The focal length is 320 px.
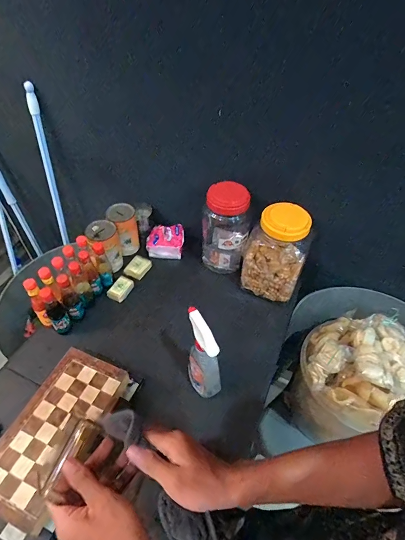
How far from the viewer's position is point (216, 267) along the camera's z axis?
38.19 inches

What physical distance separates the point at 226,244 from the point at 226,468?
576 mm

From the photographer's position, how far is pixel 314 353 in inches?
32.75

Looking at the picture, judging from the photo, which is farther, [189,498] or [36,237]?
[36,237]

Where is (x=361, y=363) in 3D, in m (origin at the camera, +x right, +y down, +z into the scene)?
(0.341, 0.200, 0.691)

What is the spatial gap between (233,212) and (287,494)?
1.958ft

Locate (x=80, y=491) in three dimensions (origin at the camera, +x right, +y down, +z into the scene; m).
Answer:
(-0.131, 0.239, 0.348)

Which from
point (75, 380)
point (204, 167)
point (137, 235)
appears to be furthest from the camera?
point (137, 235)

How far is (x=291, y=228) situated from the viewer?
731 mm

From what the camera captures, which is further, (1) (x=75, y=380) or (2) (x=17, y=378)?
(2) (x=17, y=378)

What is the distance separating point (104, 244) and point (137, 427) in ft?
1.863

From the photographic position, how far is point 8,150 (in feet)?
3.834

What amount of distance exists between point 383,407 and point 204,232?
0.600m

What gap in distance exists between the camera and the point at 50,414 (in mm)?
615

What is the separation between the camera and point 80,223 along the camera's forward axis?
135.6 centimetres

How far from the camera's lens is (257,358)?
1044 millimetres

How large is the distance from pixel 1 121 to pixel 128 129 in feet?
1.632

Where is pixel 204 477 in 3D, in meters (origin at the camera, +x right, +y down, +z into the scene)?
(0.002, 0.228, 0.354)

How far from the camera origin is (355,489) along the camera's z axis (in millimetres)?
361

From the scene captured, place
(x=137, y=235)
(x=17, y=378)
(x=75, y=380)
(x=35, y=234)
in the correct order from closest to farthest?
1. (x=75, y=380)
2. (x=17, y=378)
3. (x=137, y=235)
4. (x=35, y=234)

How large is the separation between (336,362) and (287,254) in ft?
0.930

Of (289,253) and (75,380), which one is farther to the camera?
(289,253)

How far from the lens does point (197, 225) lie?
102.4cm
